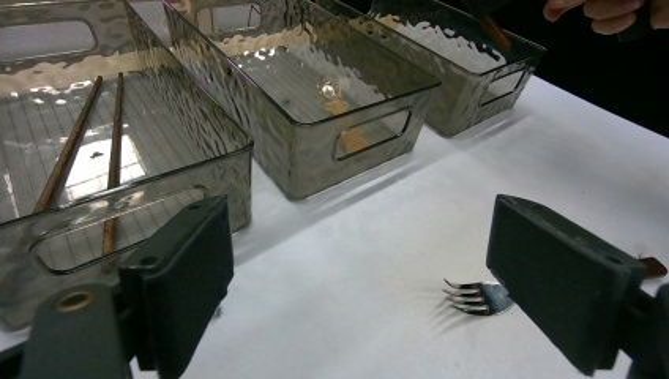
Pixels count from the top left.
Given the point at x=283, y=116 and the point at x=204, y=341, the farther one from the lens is the point at x=283, y=116.
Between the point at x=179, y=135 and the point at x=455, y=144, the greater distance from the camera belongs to the point at x=455, y=144.
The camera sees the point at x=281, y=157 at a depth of 26.0 centimetres.
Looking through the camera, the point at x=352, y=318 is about 21.7 centimetres away.
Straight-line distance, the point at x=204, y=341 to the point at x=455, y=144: 30.2 centimetres.
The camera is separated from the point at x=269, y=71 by 42.0 centimetres.
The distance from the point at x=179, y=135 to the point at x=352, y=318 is 22.3 centimetres.
